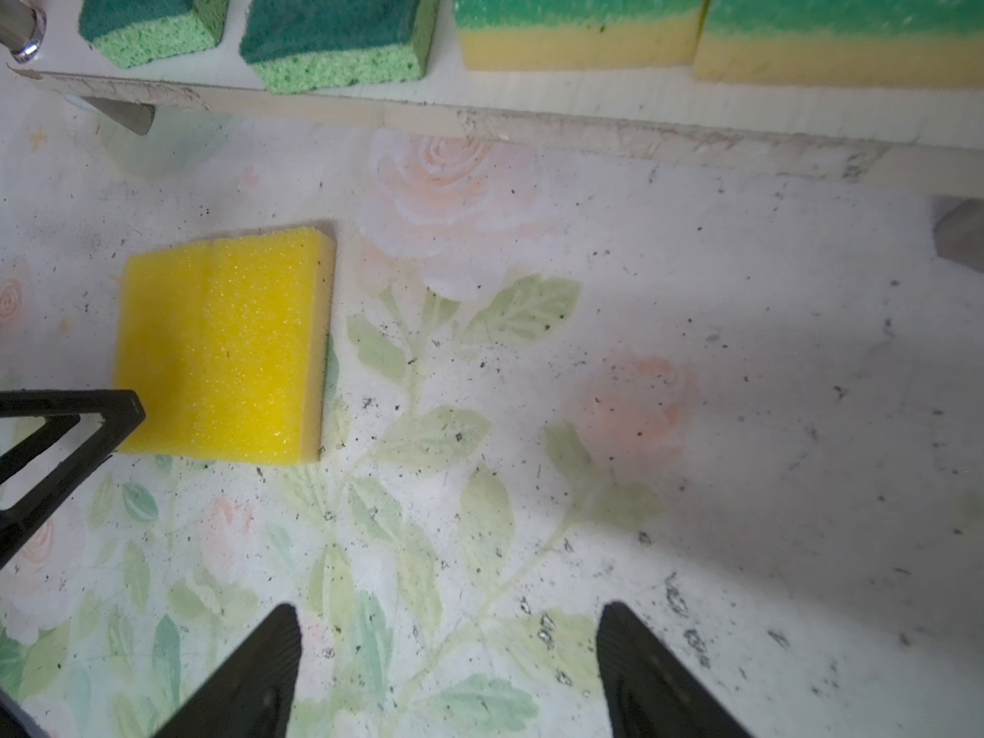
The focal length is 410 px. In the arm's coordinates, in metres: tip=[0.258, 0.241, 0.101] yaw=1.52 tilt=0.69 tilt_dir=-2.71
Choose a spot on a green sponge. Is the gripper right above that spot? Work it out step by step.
Green sponge: at (138, 32)
Where the gripper would land: (520, 541)
Error right in the picture ≈ -0.150 m
Error up in the picture ≈ 0.211 m
Picture right, in the arm's axes = (cos(yaw), sin(yaw)) = (cos(1.52), sin(1.52)) = (0.051, 0.999)
Picture up, in the arm's axes = (-sin(yaw), cos(yaw)) = (-0.999, 0.051)
Move = error right × picture right + error up × picture up = -0.150 × (0.051, 0.999) + 0.211 × (-0.999, 0.051) = (-0.218, -0.139) m
Target = tip + move = (0.258, 0.241) + (-0.218, -0.139) = (0.040, 0.102) m
Distance to move = √((-0.218)² + (-0.139)²) = 0.259 m
Lined up (within 0.02 m)? 0.259 ≥ 0.02, so no
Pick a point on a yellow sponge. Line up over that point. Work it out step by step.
Yellow sponge: at (224, 305)
Where the gripper would land: (520, 541)
Error right in the picture ≈ -0.156 m
Error up in the picture ≈ 0.110 m
Picture right, in the arm's axes = (cos(yaw), sin(yaw)) = (cos(1.52), sin(1.52)) = (0.051, 0.999)
Picture up, in the arm's axes = (-sin(yaw), cos(yaw)) = (-0.999, 0.051)
Move = error right × picture right + error up × picture up = -0.156 × (0.051, 0.999) + 0.110 × (-0.999, 0.051) = (-0.118, -0.150) m
Target = tip + move = (0.258, 0.241) + (-0.118, -0.150) = (0.140, 0.091) m
Distance to move = √((-0.118)² + (-0.150)²) = 0.191 m
Lined up before moving (within 0.02 m)? 0.191 ≥ 0.02, so no
